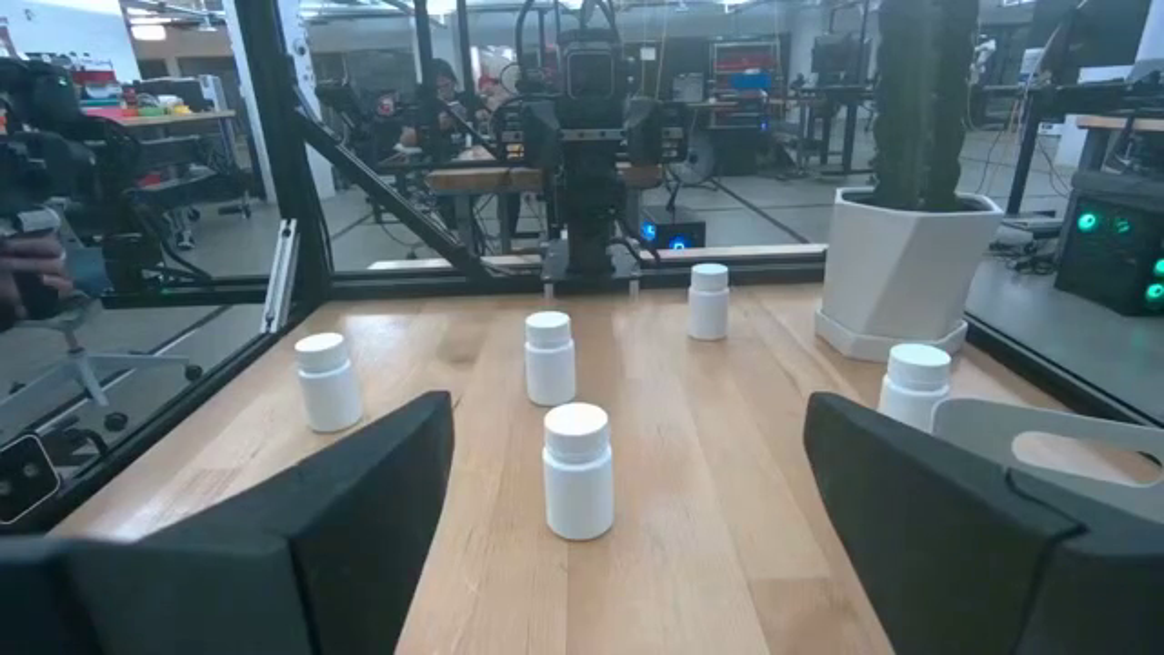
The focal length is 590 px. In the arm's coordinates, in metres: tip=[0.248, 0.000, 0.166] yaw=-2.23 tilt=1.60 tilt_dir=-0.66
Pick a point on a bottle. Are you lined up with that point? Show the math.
Bottle: pixel (575, 453)
Where the gripper would land if it went straight down: below the image
Offset right in the image ≈ -0.018 m
Offset up in the image ≈ 0.186 m
Image right, in the arm's axes = (cos(yaw), sin(yaw)) = (cos(-2.23), sin(-2.23)) = (-0.612, -0.790)
Image up, in the arm's axes = (-sin(yaw), cos(yaw)) = (0.790, -0.612)
Move = offset right × image right + offset up × image up = -0.018 × (-0.612, -0.790) + 0.186 × (0.790, -0.612) = (0.158, -0.100) m
New position = tip + move = (0.248, 0.000) + (0.158, -0.100) = (0.406, -0.100) m
Length of the move = √(0.158² + (-0.100)²) = 0.187 m
Lined up (within 0.02 m)? 0.187 ≥ 0.02, so no
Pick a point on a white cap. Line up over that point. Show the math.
White cap: pixel (919, 362)
Where the gripper would land if it went straight down: below the image
Offset right in the image ≈ 0.207 m
Offset up in the image ≈ 0.257 m
Image right, in the arm's axes = (cos(yaw), sin(yaw)) = (cos(-2.23), sin(-2.23)) = (-0.612, -0.790)
Image up, in the arm's axes = (-sin(yaw), cos(yaw)) = (0.790, -0.612)
Move = offset right × image right + offset up × image up = 0.207 × (-0.612, -0.790) + 0.257 × (0.790, -0.612) = (0.076, -0.321) m
New position = tip + move = (0.248, 0.000) + (0.076, -0.321) = (0.324, -0.321) m
Length of the move = √(0.076² + (-0.321)²) = 0.330 m
Lined up already (within 0.02 m)? 0.330 ≥ 0.02, so no
